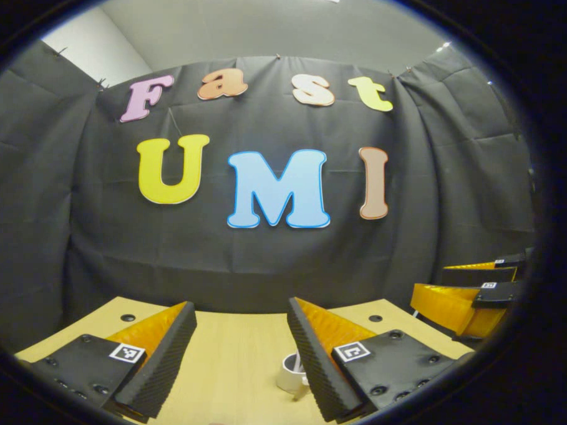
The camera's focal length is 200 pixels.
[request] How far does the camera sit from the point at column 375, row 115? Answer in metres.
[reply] 0.749 m
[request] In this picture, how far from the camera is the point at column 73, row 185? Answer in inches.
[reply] 22.1 in
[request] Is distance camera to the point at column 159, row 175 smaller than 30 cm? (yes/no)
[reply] no
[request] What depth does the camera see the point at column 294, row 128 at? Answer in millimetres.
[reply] 743 mm
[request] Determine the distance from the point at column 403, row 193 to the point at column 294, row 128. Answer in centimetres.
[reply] 56.5 cm
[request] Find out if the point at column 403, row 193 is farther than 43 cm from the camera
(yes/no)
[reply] yes
